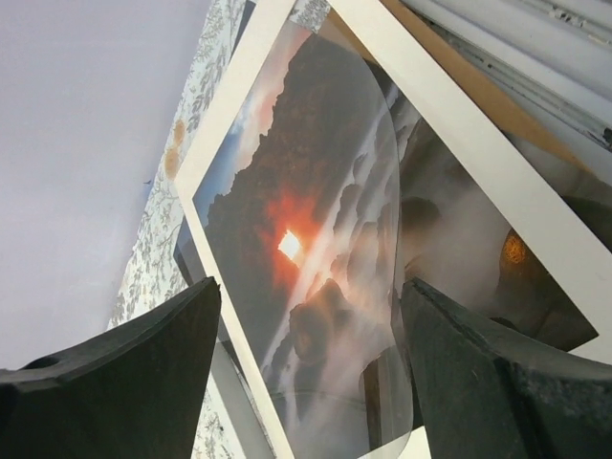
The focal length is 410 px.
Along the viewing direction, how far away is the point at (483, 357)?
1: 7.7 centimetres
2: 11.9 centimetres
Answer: 1
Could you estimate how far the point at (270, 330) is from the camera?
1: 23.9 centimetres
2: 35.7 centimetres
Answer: 2
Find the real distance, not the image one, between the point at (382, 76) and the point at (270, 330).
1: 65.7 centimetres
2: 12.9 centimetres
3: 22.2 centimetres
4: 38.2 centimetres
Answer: 3
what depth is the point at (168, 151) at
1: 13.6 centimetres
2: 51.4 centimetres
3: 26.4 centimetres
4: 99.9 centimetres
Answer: 2
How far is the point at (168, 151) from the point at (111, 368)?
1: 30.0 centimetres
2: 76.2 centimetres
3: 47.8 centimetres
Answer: 3
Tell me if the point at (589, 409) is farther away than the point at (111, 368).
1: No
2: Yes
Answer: 1
